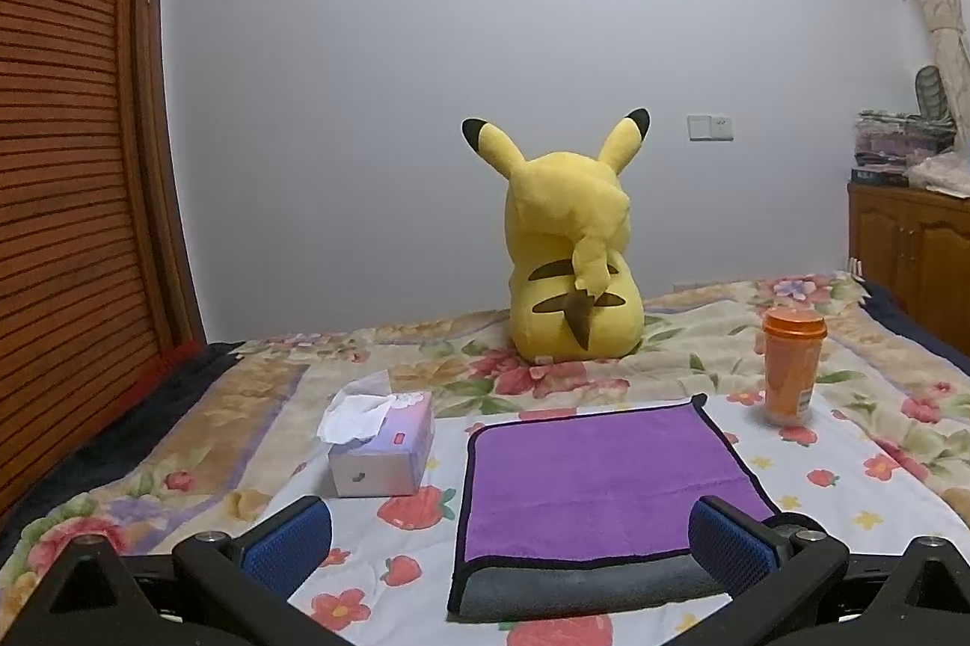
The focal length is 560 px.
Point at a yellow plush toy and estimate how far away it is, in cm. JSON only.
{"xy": [573, 250], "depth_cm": 90.6}
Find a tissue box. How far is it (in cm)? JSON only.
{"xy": [381, 445], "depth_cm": 56.3}
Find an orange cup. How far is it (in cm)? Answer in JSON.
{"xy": [792, 368], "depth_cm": 60.2}
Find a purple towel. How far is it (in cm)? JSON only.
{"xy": [599, 483], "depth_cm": 56.2}
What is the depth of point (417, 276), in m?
1.944
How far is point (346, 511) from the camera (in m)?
0.549
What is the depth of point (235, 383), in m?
0.897
